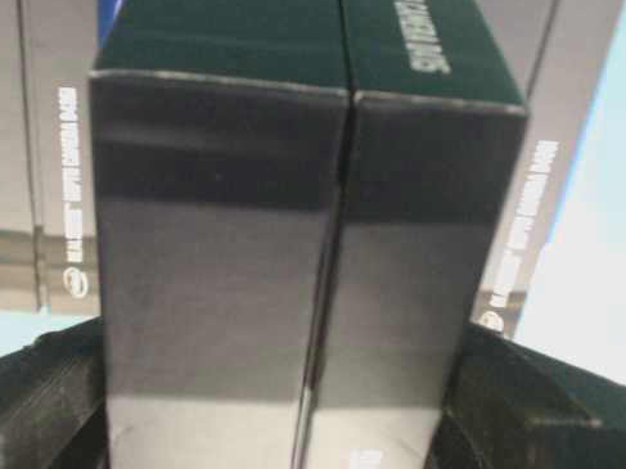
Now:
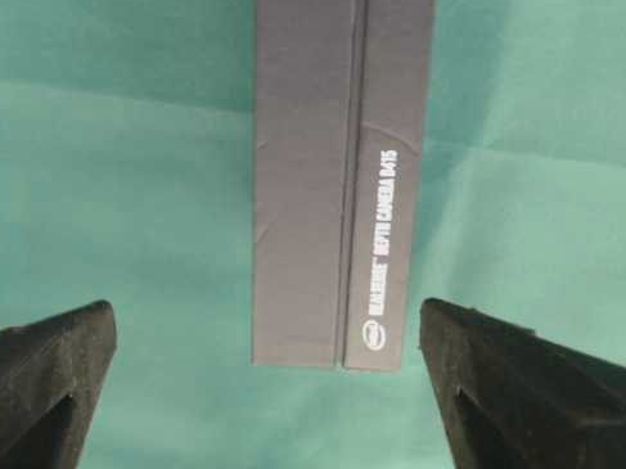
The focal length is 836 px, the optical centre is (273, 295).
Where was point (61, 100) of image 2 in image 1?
hidden
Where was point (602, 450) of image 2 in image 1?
on the gripper
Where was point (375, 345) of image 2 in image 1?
out of view
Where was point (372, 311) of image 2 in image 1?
out of view
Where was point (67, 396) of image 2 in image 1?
on the gripper
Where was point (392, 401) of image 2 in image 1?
out of view
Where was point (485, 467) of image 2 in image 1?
on the gripper
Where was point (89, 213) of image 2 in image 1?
out of view
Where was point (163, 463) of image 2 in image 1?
out of view
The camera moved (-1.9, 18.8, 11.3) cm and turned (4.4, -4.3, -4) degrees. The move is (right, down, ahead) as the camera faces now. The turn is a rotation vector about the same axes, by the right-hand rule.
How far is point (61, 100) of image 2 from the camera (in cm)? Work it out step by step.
Match in image 1: hidden, so can't triangulate
Depth ~ 35.7 cm
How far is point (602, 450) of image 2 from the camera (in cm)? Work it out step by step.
Match in image 1: it moves with the camera, so can't triangulate
Depth ~ 8.7 cm
